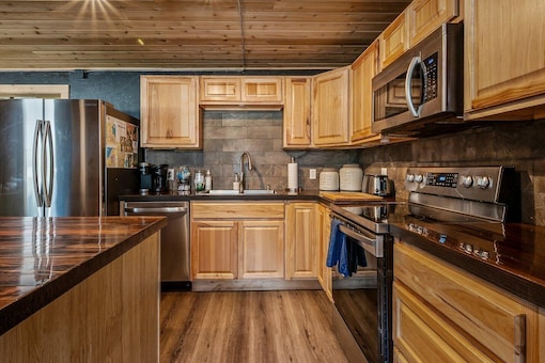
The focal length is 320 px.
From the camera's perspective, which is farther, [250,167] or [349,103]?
[250,167]

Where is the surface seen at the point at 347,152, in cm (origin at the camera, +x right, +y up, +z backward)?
(84, 34, -361)

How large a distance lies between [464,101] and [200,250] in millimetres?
2378

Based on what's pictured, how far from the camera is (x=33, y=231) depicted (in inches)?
48.1

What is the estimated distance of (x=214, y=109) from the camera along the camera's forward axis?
3.45m

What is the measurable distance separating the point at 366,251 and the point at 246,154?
7.12ft

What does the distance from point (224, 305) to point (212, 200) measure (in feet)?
3.01

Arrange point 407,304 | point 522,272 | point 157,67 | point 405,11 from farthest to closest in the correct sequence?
point 157,67, point 405,11, point 407,304, point 522,272

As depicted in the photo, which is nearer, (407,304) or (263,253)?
(407,304)

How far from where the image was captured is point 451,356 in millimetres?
1001

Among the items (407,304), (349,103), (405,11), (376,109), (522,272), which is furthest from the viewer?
(349,103)

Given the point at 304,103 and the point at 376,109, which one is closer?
the point at 376,109

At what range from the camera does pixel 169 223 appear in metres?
2.89

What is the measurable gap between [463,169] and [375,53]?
1.03 meters

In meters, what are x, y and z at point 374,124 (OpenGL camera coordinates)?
(0.68, 0.39, -2.15)

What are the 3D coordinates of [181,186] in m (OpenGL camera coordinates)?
(-0.99, -0.05, -3.38)

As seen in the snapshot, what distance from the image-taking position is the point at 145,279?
4.72 feet

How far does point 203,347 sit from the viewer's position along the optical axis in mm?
2068

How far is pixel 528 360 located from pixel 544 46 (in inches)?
33.5

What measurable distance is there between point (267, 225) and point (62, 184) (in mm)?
1817

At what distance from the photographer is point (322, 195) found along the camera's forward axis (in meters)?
2.81

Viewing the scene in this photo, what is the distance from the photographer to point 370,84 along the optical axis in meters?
2.35

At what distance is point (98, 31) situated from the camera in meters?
2.63
